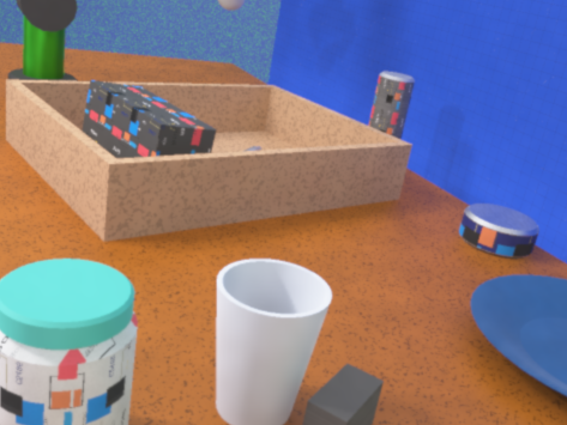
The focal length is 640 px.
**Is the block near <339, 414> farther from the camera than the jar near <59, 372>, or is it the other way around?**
the block

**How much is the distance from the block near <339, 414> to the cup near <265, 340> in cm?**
6.1 cm

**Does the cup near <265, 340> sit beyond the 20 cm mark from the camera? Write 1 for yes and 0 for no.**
1

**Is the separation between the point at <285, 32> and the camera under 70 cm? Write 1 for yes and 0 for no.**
0

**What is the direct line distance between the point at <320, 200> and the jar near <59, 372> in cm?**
47.8 cm

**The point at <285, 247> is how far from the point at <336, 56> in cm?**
81.3 cm

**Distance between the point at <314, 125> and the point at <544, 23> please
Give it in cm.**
34.8 cm

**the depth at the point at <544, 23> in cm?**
86.9 cm

